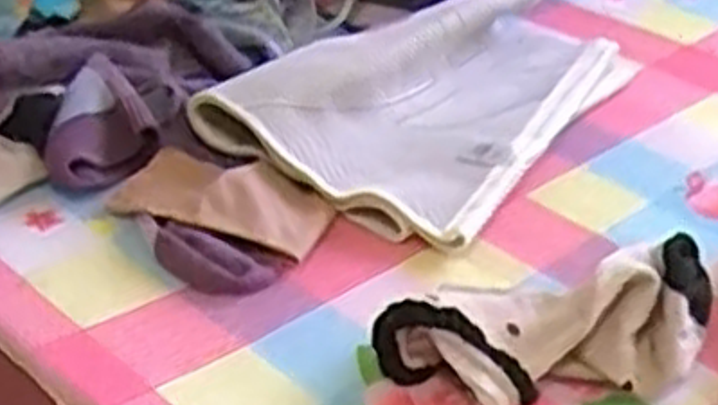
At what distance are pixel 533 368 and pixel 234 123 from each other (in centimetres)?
22.8

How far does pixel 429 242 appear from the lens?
592 mm

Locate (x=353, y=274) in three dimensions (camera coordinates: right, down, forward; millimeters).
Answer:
(-3, 34, 571)

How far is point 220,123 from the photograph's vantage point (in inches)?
25.23

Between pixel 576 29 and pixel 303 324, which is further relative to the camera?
pixel 576 29

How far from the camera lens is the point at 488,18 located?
2.529 ft

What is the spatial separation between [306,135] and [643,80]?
0.252 metres

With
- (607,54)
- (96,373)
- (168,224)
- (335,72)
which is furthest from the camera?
(607,54)

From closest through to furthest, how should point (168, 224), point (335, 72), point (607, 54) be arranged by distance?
1. point (168, 224)
2. point (335, 72)
3. point (607, 54)

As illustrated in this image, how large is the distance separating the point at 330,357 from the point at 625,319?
0.127 m

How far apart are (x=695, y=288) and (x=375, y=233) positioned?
160 mm

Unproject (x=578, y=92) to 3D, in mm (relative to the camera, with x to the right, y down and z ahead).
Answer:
(131, -66, 728)

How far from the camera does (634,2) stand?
2.898 feet

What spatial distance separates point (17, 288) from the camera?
529 millimetres

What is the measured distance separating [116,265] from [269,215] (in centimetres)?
7.8

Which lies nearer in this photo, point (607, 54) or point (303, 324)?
point (303, 324)

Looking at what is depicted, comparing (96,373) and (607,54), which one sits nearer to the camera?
(96,373)

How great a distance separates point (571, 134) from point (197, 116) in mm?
215

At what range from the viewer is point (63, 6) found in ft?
2.187

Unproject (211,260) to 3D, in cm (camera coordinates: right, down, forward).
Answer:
(-6.9, 2.7, 55.5)

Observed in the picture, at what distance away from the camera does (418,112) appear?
2.253 feet

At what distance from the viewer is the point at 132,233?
0.567 m

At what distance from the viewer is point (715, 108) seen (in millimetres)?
762
